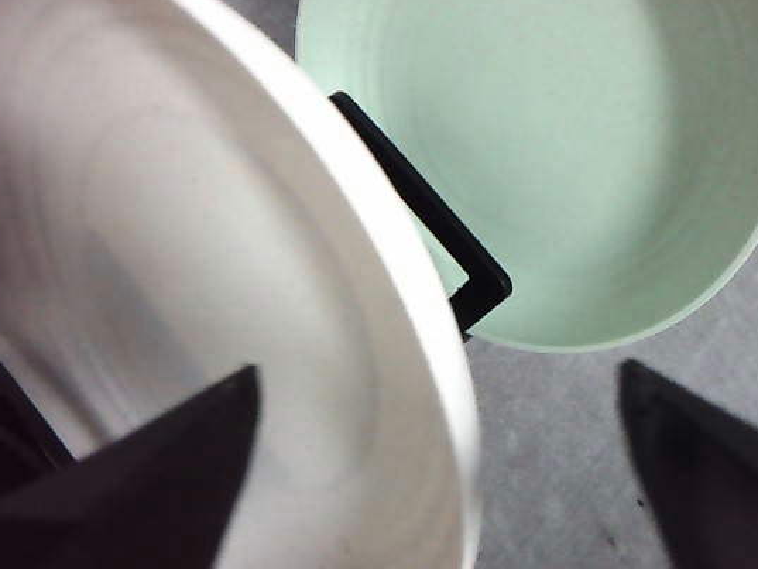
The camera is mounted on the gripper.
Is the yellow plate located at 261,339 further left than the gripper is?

Yes.

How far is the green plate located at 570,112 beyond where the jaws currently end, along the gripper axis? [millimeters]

Something like 132 millimeters.

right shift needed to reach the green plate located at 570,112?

Yes.

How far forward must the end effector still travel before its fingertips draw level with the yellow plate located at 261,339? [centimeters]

About 2.7 centimeters along the axis.

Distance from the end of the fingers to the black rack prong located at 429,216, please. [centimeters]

It's 12.8 centimeters.

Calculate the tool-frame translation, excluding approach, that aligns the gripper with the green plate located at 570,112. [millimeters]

Shift 50 millimeters to the right and 37 millimeters up.

